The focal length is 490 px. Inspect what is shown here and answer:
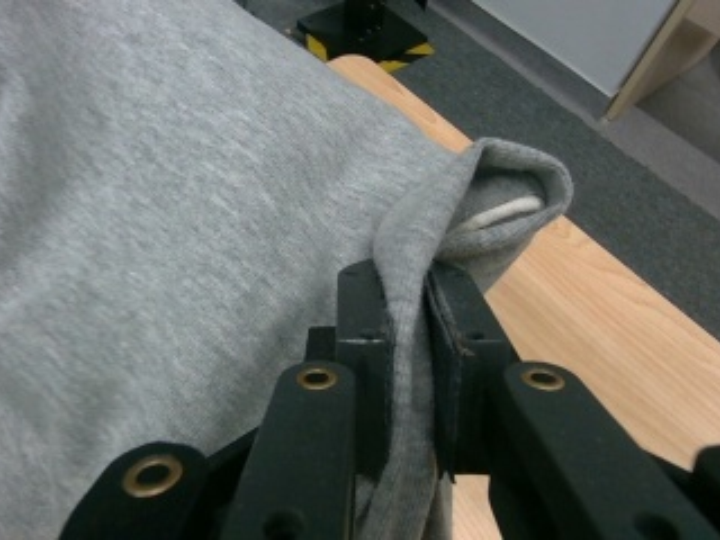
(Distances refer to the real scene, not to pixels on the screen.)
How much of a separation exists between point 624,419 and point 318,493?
35.8cm

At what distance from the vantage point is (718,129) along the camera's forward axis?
57.80 inches

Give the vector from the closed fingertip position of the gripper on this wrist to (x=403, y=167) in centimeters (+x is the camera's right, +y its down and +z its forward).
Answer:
(0.4, -3.3, 1.7)

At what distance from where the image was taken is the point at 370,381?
0.249ft

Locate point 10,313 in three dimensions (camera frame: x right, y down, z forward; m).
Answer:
(-0.071, 0.009, 0.099)

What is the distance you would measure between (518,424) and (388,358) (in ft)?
0.07

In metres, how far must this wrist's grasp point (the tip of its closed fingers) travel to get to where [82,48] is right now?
0.11

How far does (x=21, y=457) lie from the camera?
9.2 cm

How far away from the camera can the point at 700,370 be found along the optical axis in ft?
1.21

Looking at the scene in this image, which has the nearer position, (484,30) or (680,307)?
(680,307)

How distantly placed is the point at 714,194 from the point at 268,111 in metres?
1.56

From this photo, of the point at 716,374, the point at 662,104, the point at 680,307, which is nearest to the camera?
the point at 716,374

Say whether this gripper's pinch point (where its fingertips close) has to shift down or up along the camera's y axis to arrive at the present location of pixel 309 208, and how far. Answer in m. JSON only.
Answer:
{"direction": "up", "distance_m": 0.021}

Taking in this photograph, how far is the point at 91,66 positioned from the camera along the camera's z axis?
0.422 feet

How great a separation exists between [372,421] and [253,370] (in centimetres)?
3.0

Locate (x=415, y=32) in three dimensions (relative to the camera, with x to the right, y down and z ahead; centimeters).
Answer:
(17.6, -75.6, 155.1)

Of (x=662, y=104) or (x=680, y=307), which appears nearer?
(x=680, y=307)

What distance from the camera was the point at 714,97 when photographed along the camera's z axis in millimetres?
1550

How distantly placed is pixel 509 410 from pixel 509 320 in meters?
0.32

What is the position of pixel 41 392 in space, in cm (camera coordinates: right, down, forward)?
(-6.2, 2.4, 9.5)

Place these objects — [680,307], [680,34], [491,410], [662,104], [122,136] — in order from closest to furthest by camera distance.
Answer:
1. [491,410]
2. [122,136]
3. [680,307]
4. [680,34]
5. [662,104]

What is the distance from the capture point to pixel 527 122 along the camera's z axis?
140.2cm

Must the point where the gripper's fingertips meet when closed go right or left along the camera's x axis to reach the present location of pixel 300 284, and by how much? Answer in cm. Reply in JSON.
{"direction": "left", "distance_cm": 2.1}

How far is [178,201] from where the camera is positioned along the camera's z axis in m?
0.11

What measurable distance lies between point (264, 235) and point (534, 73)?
1.64 m

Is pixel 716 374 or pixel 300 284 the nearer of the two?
pixel 300 284

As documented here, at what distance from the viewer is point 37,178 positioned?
113mm
